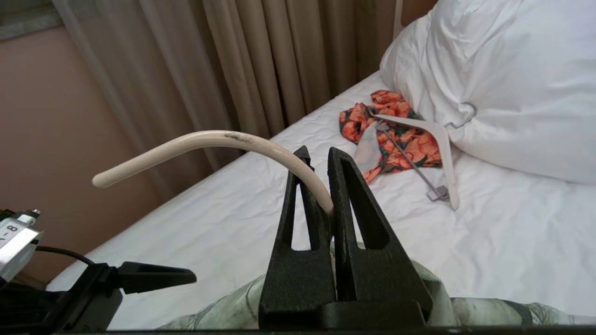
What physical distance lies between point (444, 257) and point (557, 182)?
1.275 feet

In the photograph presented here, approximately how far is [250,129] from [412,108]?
96.7 cm

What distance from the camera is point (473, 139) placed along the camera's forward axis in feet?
2.68

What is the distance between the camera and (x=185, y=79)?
160.9cm

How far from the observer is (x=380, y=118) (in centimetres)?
104.7

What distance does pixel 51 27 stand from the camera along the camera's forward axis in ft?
4.03

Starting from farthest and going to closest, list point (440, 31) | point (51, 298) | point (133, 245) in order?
point (440, 31)
point (133, 245)
point (51, 298)

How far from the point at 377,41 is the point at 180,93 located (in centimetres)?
131.9

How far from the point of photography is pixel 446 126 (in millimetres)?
879

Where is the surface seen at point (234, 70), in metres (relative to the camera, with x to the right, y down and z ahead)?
(-0.348, -0.525, 1.607)

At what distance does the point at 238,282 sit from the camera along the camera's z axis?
26.25 inches

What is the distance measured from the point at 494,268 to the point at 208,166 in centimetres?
160.9

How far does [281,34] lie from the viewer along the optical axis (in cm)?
167.0

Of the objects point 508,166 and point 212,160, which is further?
point 212,160

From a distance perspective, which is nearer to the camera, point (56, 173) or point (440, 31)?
point (440, 31)

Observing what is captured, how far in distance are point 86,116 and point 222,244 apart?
1112 millimetres

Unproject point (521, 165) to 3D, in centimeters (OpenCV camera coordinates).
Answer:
(58.4, -0.8, 77.6)

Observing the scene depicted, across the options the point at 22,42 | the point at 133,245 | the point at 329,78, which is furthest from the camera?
the point at 329,78

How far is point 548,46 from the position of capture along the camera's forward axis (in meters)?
0.71

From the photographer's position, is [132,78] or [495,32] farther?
[132,78]

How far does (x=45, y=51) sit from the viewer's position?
4.050 ft

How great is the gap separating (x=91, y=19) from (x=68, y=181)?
2.468ft

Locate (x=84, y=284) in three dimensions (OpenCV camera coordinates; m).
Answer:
(-0.183, 0.099, 0.254)
